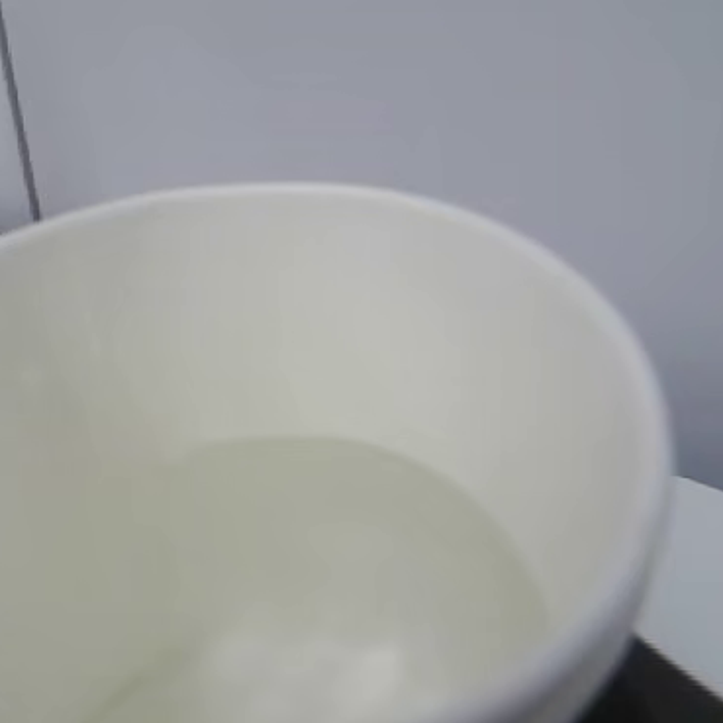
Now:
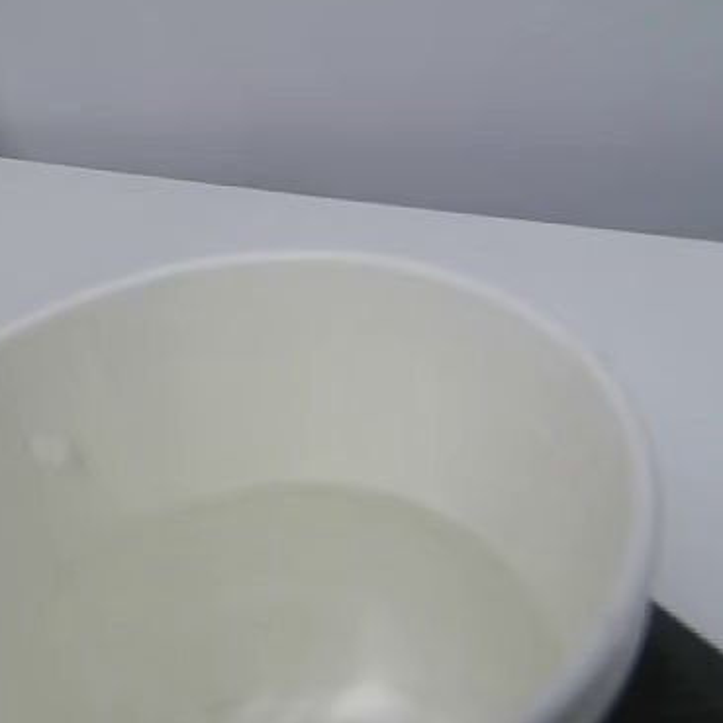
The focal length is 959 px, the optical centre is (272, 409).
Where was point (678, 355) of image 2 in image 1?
[708, 639]
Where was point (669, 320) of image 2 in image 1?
[704, 595]
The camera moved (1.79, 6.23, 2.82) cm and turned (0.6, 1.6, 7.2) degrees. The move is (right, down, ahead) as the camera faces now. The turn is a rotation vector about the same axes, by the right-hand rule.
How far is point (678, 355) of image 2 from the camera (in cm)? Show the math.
In image 1: (708, 639)
Lens distortion: small
With the camera's turn undone = (708, 639) rotated by (-0.6, -1.6, -7.2) degrees = (703, 592)
Shift in y = 592 - 355 = 237 px
Pixels from centre = 592 - 409 = 183 px
Depth = (focal length × move down - pixels from centre × move ahead) / shift = (959 × 6.23 - 183 × 2.82) / 237 = (5974.57 - 516.06) / 237 = 5458.51 / 237 = 23.0 cm
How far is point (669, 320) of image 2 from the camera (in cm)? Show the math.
In image 1: (704, 595)
Lens distortion: small
With the camera's turn undone = (704, 595) rotated by (-0.6, -1.6, -7.2) degrees = (693, 550)
Shift in y = 550 - 320 = 230 px
Pixels from centre = 550 - 409 = 141 px
Depth = (focal length × move down - pixels from centre × move ahead) / shift = (959 × 6.23 - 141 × 2.82) / 230 = (5974.57 - 397.62) / 230 = 5576.95 / 230 = 24.2 cm
